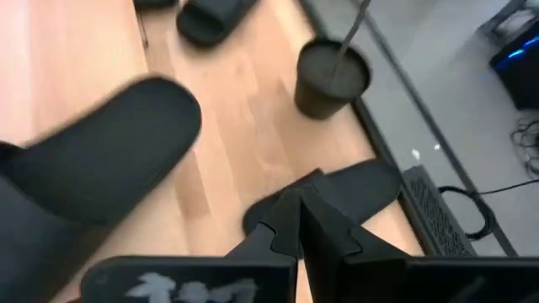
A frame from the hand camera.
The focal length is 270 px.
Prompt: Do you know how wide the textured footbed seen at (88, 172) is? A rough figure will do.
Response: About 3 inches, judging by the image.

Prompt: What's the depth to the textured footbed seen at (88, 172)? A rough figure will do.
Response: Roughly 8 inches from the viewpoint.

